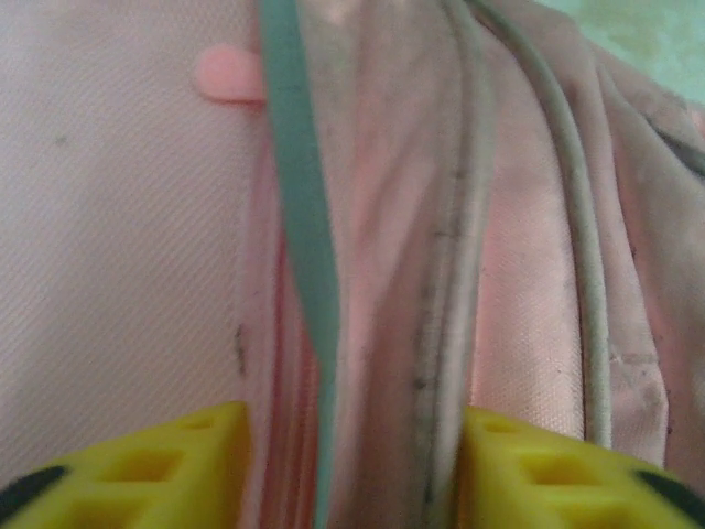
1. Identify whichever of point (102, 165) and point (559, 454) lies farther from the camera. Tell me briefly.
Of point (102, 165) and point (559, 454), the camera is farther from point (102, 165).
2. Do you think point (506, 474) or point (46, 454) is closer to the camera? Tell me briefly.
Between point (506, 474) and point (46, 454), the one closer to the camera is point (506, 474).
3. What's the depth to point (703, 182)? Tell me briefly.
The estimated depth of point (703, 182) from the camera is 11.1 cm.
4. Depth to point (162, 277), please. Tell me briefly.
The distance from the camera to point (162, 277) is 10.7 cm.
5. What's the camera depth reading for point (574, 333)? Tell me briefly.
Point (574, 333) appears at a camera distance of 9.2 cm.
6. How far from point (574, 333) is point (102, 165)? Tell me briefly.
As the crow flies, point (102, 165) to point (574, 333) is 12.3 cm.
